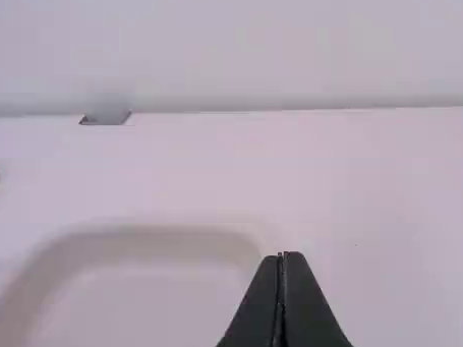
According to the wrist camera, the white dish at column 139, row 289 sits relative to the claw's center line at 7.1 inches down.
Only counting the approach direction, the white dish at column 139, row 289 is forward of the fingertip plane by 6.2 inches.
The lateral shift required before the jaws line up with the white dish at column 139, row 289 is 4.5 inches to the left.
